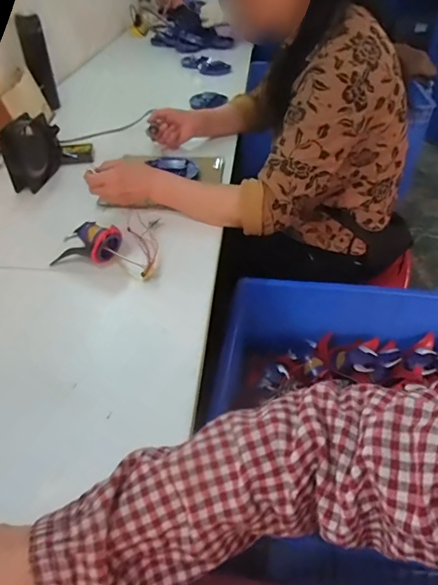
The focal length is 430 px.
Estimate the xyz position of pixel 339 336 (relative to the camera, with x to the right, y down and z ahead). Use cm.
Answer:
(25.0, 9.1, 89.4)

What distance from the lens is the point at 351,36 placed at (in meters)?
0.66

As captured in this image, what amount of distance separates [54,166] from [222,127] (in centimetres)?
38.6

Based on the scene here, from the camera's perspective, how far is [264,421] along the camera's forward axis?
0.31 meters

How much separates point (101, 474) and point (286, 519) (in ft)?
0.77

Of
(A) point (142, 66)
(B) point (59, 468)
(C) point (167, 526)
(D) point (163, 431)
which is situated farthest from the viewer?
(A) point (142, 66)

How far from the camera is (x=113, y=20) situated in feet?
5.86

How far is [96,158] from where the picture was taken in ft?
3.12

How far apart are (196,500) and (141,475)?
45 millimetres

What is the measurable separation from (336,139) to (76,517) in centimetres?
61.6

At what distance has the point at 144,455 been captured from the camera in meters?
0.32

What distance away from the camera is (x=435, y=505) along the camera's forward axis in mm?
237

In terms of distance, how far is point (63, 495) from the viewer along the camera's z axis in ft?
1.41

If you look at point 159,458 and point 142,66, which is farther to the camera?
point 142,66

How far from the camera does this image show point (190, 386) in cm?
55.6

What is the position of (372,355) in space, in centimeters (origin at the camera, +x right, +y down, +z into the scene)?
(29.8, 12.3, 83.5)

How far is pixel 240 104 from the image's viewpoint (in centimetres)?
100.1

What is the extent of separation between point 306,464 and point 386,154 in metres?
0.65

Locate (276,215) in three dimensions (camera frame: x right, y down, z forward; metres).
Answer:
(0.095, -0.126, 0.706)

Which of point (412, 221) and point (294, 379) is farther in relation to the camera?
point (412, 221)

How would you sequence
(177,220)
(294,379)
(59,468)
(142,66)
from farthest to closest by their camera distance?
1. (142,66)
2. (294,379)
3. (177,220)
4. (59,468)

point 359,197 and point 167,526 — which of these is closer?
point 167,526

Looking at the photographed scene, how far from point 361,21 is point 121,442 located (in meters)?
0.71
